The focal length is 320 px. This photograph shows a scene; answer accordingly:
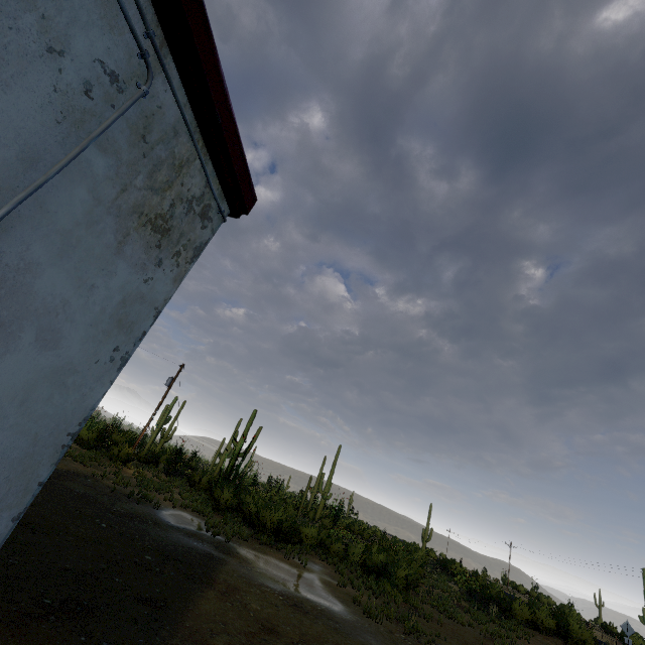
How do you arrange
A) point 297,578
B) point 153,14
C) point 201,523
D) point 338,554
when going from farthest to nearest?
point 338,554
point 201,523
point 297,578
point 153,14

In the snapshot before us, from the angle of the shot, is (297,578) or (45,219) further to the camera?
(297,578)

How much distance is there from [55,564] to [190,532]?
7891 millimetres

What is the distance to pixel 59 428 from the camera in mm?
1575

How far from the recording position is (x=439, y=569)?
4047 centimetres

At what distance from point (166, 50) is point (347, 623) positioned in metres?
13.1

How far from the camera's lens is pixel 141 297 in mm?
1838

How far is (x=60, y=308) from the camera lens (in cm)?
141

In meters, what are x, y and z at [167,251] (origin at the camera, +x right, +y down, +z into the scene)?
(-0.93, -0.43, 1.93)

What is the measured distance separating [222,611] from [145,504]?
9.68 meters

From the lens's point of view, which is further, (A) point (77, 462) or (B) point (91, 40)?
(A) point (77, 462)

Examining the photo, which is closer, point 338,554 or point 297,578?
point 297,578

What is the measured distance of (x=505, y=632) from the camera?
18.2 meters

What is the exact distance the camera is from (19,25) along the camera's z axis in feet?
3.36

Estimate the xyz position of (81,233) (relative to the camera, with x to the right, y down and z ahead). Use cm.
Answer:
(-105, -39, 140)

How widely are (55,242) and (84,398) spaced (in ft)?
2.66

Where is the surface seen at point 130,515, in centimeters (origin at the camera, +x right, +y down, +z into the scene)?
(-686, 690, 1153)

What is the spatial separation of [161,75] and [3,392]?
5.18 ft

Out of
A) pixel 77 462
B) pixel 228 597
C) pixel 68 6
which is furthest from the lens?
pixel 77 462

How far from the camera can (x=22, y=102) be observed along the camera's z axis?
1086 mm

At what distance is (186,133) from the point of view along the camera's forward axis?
181 centimetres

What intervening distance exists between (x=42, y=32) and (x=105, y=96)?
0.26 m

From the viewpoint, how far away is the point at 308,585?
12.4m
